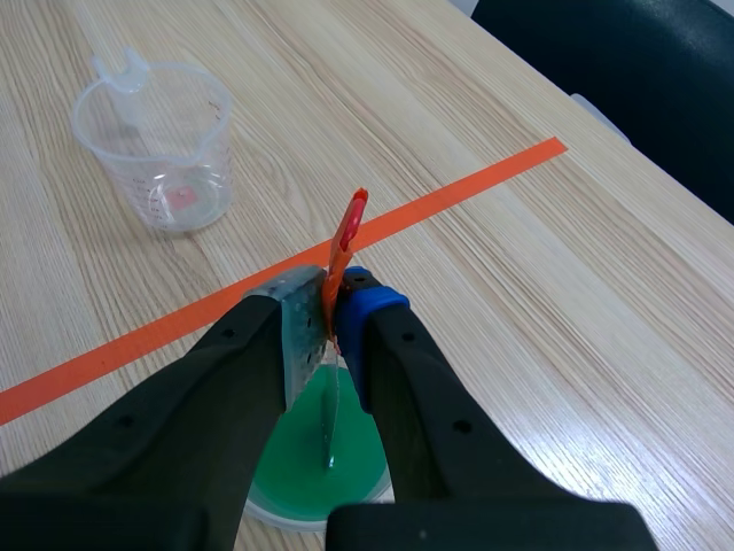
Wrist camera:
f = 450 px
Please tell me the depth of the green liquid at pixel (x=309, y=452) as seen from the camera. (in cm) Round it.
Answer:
That's 25cm.
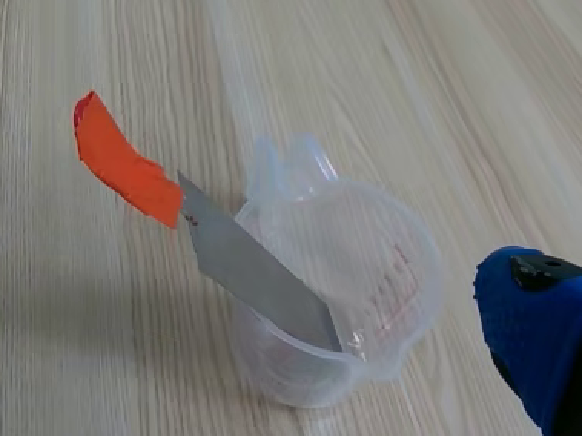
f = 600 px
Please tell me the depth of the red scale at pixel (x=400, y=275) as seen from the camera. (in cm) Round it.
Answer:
That's 29cm.
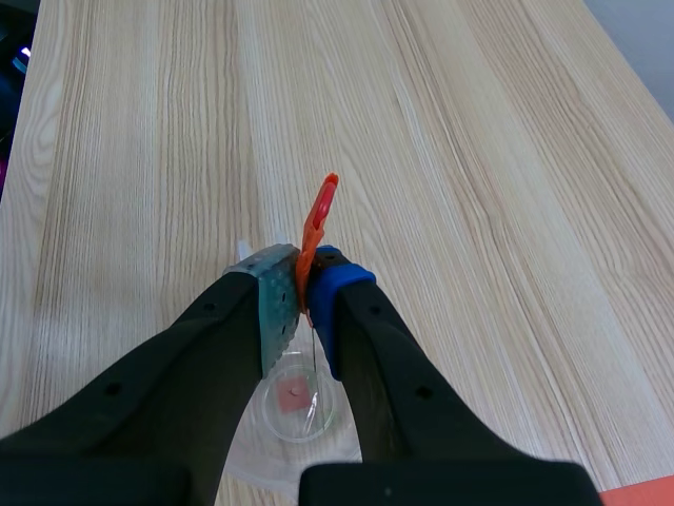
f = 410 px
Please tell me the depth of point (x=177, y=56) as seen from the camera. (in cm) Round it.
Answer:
That's 41cm.
